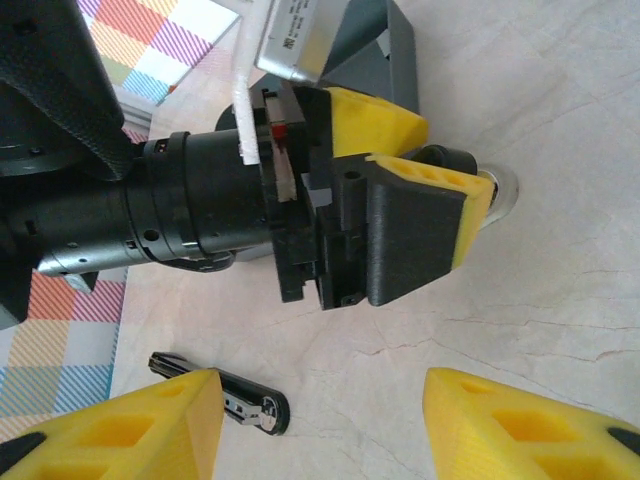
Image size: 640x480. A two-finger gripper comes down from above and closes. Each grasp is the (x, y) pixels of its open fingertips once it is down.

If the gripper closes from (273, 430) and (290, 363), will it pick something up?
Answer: No

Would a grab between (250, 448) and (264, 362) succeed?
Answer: Yes

